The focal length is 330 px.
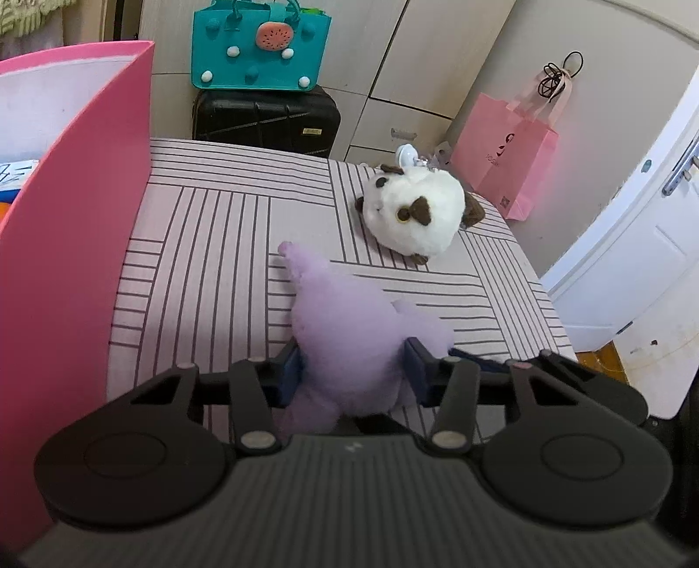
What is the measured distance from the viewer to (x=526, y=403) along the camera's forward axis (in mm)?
69

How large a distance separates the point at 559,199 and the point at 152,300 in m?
0.829

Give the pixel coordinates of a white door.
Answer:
(634, 227)

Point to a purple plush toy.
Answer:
(350, 337)

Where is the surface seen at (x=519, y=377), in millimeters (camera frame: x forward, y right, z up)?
(86, 51, -33)

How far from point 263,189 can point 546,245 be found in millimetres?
727

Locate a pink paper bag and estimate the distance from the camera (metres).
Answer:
(511, 157), 0.737 metres

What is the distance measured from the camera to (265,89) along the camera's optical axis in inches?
25.82

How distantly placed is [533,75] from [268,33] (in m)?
0.734

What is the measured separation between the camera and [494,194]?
0.791 meters

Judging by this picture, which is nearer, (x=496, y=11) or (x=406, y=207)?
(x=406, y=207)

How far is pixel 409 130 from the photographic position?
106.2cm

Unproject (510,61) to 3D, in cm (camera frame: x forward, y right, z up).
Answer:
(79.7, 50.9, 66.4)

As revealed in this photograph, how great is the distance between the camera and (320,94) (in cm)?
75.2

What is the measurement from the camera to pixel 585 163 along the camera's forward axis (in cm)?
59.1

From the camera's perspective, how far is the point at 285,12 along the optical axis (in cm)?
51.9

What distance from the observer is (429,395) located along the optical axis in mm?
108

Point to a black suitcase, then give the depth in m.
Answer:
(267,118), 0.664 m

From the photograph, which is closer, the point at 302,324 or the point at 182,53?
the point at 302,324

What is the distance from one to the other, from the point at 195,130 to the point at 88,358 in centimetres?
69.4

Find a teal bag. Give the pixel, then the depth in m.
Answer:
(262, 48), 0.551 m

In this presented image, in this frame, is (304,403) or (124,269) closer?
(304,403)

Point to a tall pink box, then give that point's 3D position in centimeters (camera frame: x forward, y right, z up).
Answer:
(74, 210), at (8.9, -10.6, 2.2)
